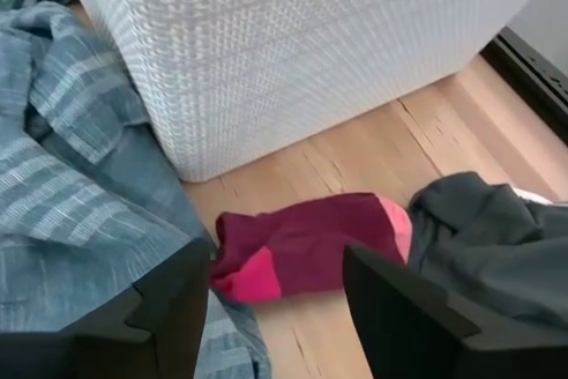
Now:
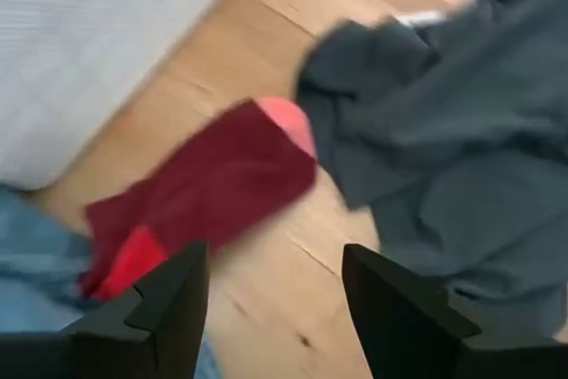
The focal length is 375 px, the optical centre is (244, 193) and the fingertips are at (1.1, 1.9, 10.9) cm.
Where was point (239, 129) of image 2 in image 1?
[356, 212]
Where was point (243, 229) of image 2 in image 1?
[336, 288]
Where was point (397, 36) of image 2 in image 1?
[510, 202]
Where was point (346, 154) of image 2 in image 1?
[432, 270]
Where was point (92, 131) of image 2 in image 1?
[247, 160]
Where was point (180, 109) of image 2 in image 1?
[314, 176]
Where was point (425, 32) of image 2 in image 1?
[535, 210]
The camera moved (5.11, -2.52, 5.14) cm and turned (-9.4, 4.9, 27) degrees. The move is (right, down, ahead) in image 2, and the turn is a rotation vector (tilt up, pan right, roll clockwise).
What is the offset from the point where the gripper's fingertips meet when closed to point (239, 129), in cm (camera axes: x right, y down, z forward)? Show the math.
In image 1: (356, 212)
Lens distortion: small
Corrected for the turn = (356, 212) rotated by (9.4, -4.9, -27) degrees = (307, 107)
Shift in x = 307 − 239 = 68 px
Pixels from centre = 307 − 244 = 63 px
Depth = (focal length × move right − pixels from centre × move ahead) / shift = (375 × 5.11 − 63 × 5.14) / 68 = (1916.25 − 323.82) / 68 = 1592.43 / 68 = 23.4 cm
Right of the camera = (x − centre x) × depth / focal length = (239 − 244) × 23.4 / 375 = -0.3 cm
Down from the camera = (y − centre y) × depth / focal length = (129 − 193) × 23.4 / 375 = -4.0 cm
From the fingertips = (right, down, depth) − fingertips = (-0.3, -4.0, 23.4) − (1.1, 1.9, 10.9) = (-1.4, -5.9, 12.5) cm
Is that point where the fingertips would close? no
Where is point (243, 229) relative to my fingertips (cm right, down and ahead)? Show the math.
In image 1: (336, 288)
Lens distortion: small
Corrected for the turn = (336, 288) rotated by (9.4, -4.9, -27) degrees = (320, 183)
Shift in x = 320 − 243 = 77 px
Pixels from centre = 320 − 244 = 76 px
Depth = (focal length × move right − pixels from centre × move ahead) / shift = (375 × 5.11 − 76 × 5.14) / 77 = (1916.25 − 390.64) / 77 = 1525.61 / 77 = 19.8 cm
Right of the camera = (x − centre x) × depth / focal length = (243 − 244) × 19.8 / 375 = -0.1 cm
Down from the camera = (y − centre y) × depth / focal length = (229 − 193) × 19.8 / 375 = 1.9 cm
From the fingertips = (right, down, depth) − fingertips = (-0.1, 1.9, 19.8) − (1.1, 1.9, 10.9) = (-1.2, 0.0, 8.9) cm
Is that point where the fingertips would close? no
